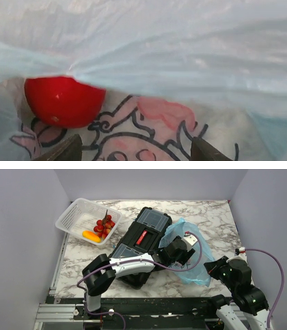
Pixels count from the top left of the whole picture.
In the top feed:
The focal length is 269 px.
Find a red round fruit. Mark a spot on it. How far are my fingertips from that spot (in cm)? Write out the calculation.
Where the fingertips would meet: at (135, 144), depth ≈ 14.9 cm
Red round fruit: at (61, 101), depth ≈ 23.5 cm
Ahead = object depth − fingertip depth = 23.5 − 14.9 = 8.6 cm
Right of the fingertips ≈ -6.9 cm
Down from the fingertips ≈ -2.7 cm
Total distance = √(ahead² + right² + down²) = √(8.6² + (-6.9)² + (-2.7)²) = 11.4 cm
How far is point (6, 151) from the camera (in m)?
0.184
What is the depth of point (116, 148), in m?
0.279
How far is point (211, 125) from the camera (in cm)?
27.4
